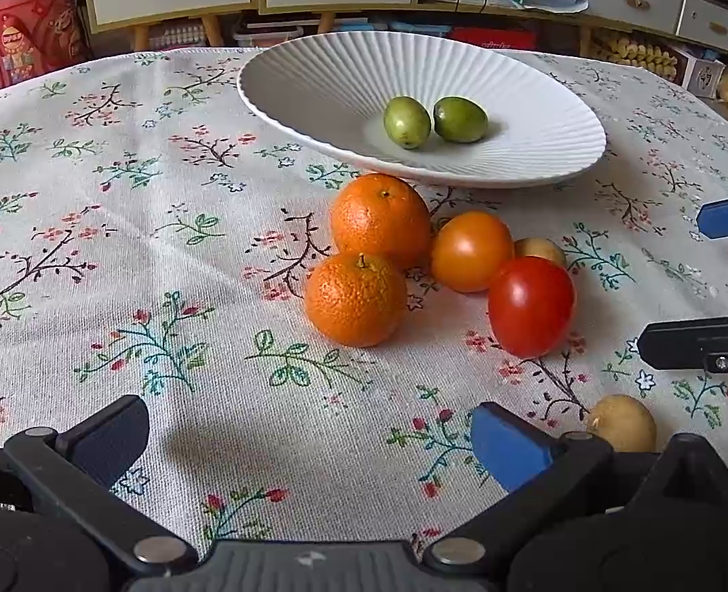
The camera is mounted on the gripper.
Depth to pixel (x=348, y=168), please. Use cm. Approximately 26.1 centimetres.
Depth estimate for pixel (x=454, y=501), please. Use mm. Approximately 142 millimetres.
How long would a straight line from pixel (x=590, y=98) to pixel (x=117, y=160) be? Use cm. Approximately 39.6 centimetres.
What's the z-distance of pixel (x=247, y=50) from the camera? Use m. Approximately 0.395 metres.
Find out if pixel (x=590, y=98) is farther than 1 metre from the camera No.
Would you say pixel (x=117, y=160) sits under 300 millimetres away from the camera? Yes.
